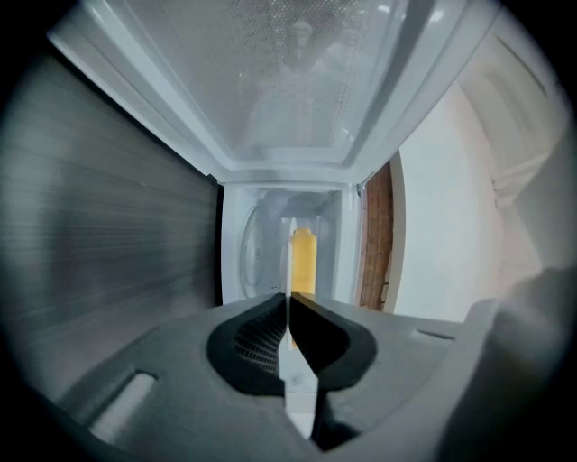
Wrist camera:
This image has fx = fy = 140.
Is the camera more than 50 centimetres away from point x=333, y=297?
no
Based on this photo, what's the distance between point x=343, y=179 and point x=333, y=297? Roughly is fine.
about 20 centimetres
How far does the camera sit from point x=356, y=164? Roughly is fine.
about 16 centimetres
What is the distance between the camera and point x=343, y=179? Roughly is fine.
about 20 centimetres
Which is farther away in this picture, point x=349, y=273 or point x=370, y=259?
point x=370, y=259
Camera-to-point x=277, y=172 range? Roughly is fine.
about 20 centimetres
